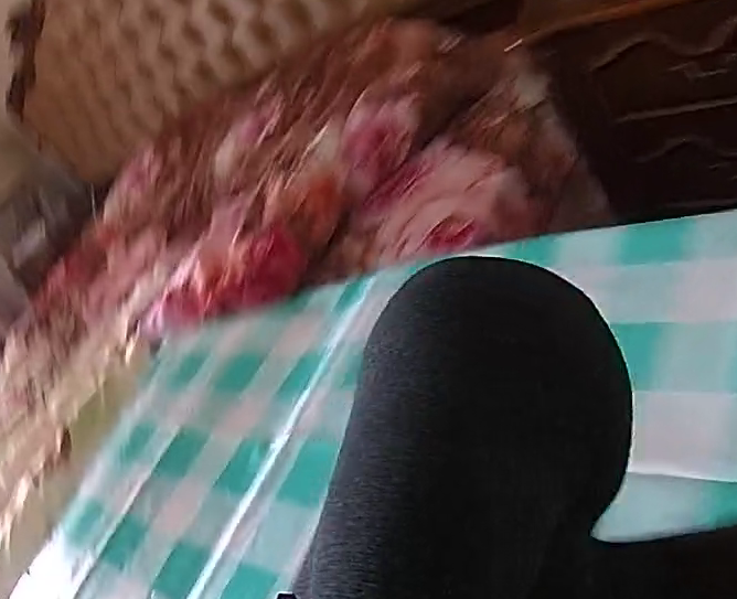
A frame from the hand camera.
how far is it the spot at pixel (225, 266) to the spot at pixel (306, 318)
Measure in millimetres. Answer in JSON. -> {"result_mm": 345}
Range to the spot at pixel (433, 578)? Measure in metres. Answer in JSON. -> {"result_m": 0.096}
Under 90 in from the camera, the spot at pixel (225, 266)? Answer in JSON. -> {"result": true}
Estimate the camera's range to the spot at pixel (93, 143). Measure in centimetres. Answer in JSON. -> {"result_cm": 226.1}
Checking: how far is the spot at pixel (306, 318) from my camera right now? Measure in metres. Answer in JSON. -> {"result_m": 0.704}
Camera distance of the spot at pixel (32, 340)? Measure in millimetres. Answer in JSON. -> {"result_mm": 1473}
